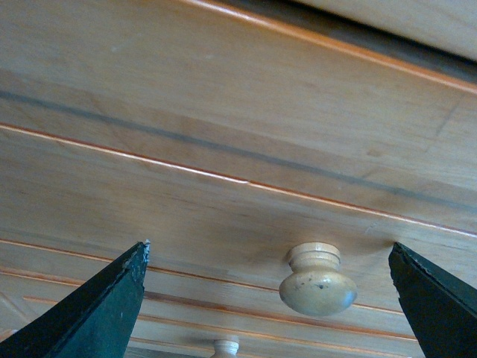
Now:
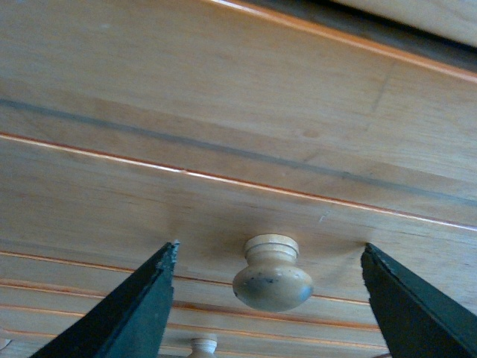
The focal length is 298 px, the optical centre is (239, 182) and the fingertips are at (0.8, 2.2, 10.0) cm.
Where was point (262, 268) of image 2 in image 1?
[312, 275]
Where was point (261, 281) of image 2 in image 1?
[312, 287]
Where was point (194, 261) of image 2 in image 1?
[236, 265]
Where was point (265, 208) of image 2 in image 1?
[316, 218]
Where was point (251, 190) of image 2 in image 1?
[307, 202]
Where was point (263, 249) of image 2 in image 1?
[309, 256]
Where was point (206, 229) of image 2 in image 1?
[255, 235]
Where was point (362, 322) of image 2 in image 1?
[386, 330]
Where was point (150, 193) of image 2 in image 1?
[210, 201]
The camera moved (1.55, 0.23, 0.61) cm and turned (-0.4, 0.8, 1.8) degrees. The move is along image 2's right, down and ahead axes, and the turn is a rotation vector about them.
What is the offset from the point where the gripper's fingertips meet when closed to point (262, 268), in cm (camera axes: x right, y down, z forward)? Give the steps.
Match in image 1: (312, 275)
Lens distortion: small
Corrected for the turn = (312, 275) rotated by (0.4, -0.8, -1.8) degrees = (310, 270)
Disparity in x = 310 − 262 = 48 px
Pixels from centre = 310 − 239 = 71 px
Depth = (focal length × move right − pixels from centre × move ahead) / disparity = (298 × 1.55 − 71 × 0.61) / 48 = (461.9 − 43.31) / 48 = 418.59 / 48 = 8.7 cm
Right of the camera = (x − centre x) × depth / focal length = (262 − 239) × 8.7 / 298 = 0.7 cm
Down from the camera = (y − centre y) × depth / focal length = (268 − 182) × 8.7 / 298 = 2.5 cm
Offset = (right, down, depth) − fingertips = (0.7, 2.5, 8.7) − (0.8, 2.2, 10.0) = (-0.1, 0.3, -1.3) cm
Would the fingertips close on that exact spot? yes
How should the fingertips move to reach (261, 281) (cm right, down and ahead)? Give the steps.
Match in image 1: (312, 287)
Lens distortion: small
Corrected for the turn = (312, 287) rotated by (0.4, -0.8, -1.8) degrees = (311, 282)
Disparity in x = 311 − 261 = 50 px
Pixels from centre = 311 − 239 = 72 px
Depth = (focal length × move right − pixels from centre × move ahead) / disparity = (298 × 1.55 − 72 × 0.61) / 50 = (461.9 − 43.92) / 50 = 417.98 / 50 = 8.4 cm
Right of the camera = (x − centre x) × depth / focal length = (261 − 239) × 8.4 / 298 = 0.6 cm
Down from the camera = (y − centre y) × depth / focal length = (281 − 182) × 8.4 / 298 = 2.8 cm
Offset = (right, down, depth) − fingertips = (0.6, 2.8, 8.4) − (0.8, 2.2, 10.0) = (-0.2, 0.6, -1.6) cm
Would the fingertips close on that exact spot? yes
